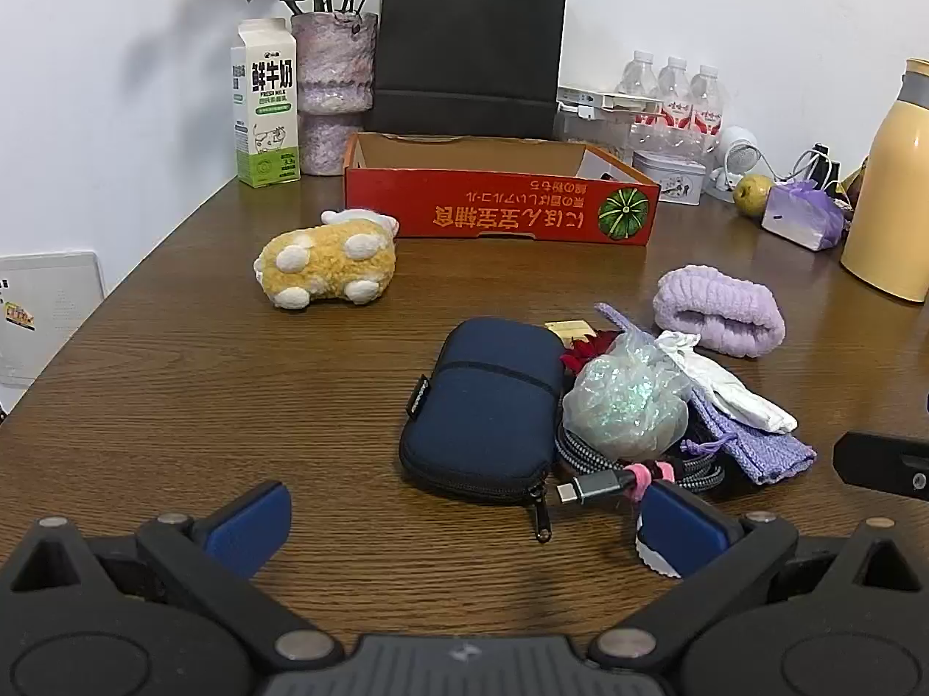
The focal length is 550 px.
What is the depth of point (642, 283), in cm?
48.9
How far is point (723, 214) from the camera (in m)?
0.764
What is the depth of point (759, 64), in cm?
78.7
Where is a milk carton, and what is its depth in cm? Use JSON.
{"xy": [263, 73], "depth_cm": 61.9}
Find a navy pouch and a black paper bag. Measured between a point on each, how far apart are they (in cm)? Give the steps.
Navy pouch: at (479, 431), depth ≈ 25.6 cm
Black paper bag: at (468, 49), depth ≈ 67.7 cm
Offset in the image plane ≈ 45.2 cm
Depth offset = 67.7 - 25.6 = 42.1 cm
Total distance = √(offset in the image plane² + depth offset²) = √(45.2² + 42.1²) = 61.8 cm
